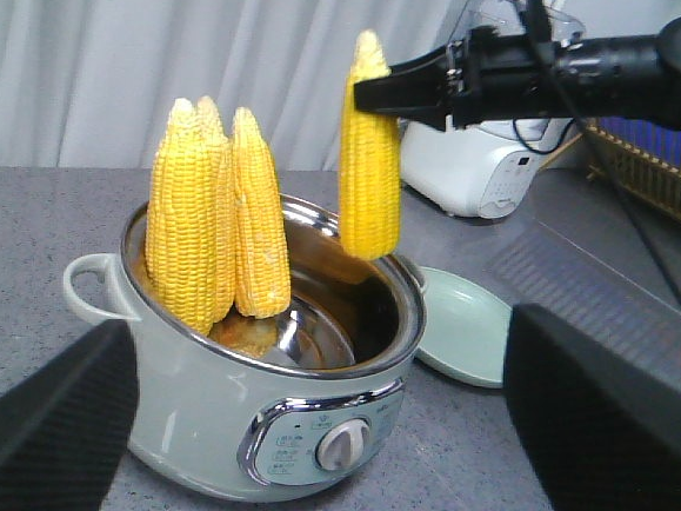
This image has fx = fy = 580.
Relative to the hand, does the pot seen at x=191, y=418 fall on the left or right? left
The pot seen at x=191, y=418: how far above or below the gripper axis, as the wrist camera sees it? Use mm. 187 down
